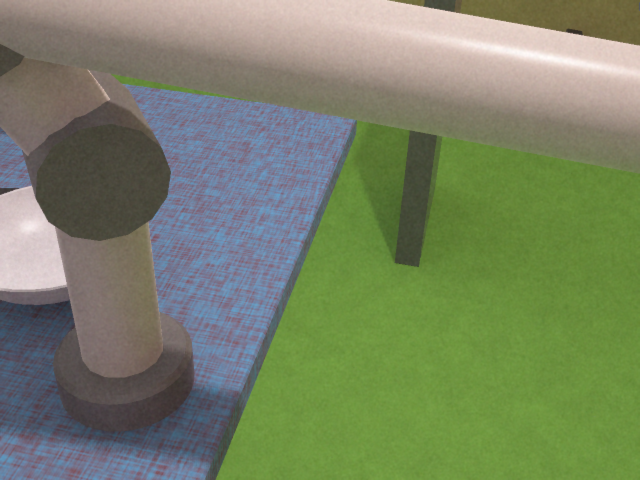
Give me the range from the camera to the point at column 432, row 298. Reply in plain English.
=> The depth is 83.0 inches.
Give me the range from the camera to the point at column 16, row 247. Reply in plain English.
=> The depth is 26.7 inches.
Give me the range from the camera to the point at column 517, row 155. Reply in plain English.
=> The depth is 108.8 inches.
Give me the range from the camera to the point at column 122, row 387. Reply in plain English.
=> The depth is 20.2 inches.
Give me the range from the camera to the point at column 591, row 215. Reply in plain English.
=> The depth is 97.1 inches.
Give me the range from the camera to the point at column 144, row 195. Reply in plain English.
=> The depth is 17.1 inches.
the camera and the point at column 57, row 364 less than 40 inches apart?
=> yes
dist the point at column 57, row 364 to the point at column 432, row 298? Reply in plain English.
=> Straight line: 65.0 inches.
